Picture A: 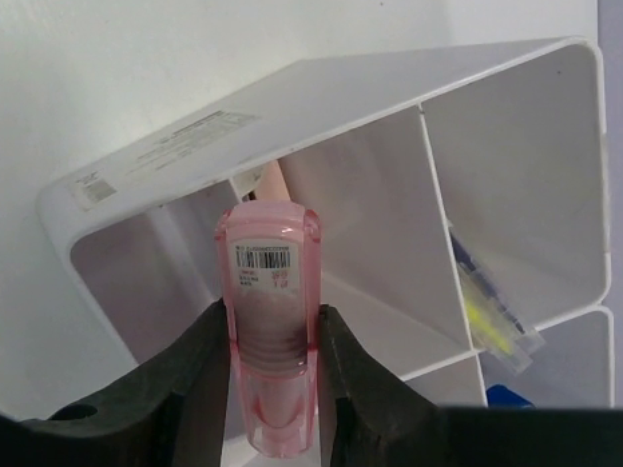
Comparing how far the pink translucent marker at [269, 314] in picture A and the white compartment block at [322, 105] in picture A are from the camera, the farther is the white compartment block.
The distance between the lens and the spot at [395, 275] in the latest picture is 20.3 cm.
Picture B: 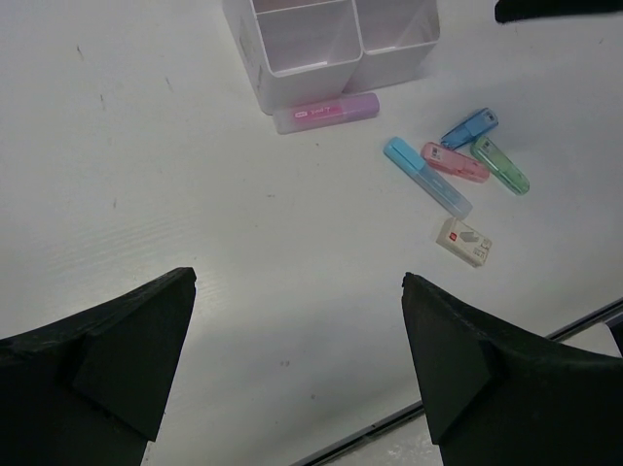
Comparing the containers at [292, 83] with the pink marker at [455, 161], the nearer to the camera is the containers.
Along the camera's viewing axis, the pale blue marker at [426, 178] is 41.3 cm out.
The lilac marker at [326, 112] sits 39.8 cm from the camera.
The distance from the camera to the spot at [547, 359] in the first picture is 22.7 cm.
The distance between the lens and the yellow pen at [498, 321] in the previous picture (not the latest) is 18.4 cm.
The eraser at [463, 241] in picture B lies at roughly 40.4 cm from the camera.
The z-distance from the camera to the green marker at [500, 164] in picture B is 44.1 cm.
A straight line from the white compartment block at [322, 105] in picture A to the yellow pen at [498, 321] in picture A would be 9.6 cm long.
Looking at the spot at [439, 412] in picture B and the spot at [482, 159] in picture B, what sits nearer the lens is the spot at [439, 412] in picture B.
